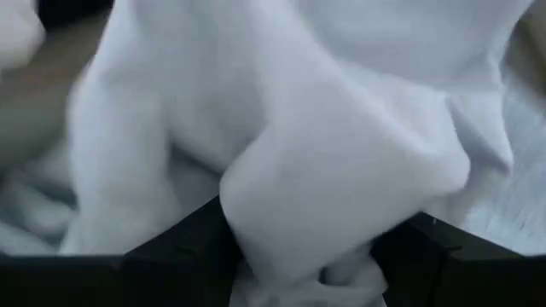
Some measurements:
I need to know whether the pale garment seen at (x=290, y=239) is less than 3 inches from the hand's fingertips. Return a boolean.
true
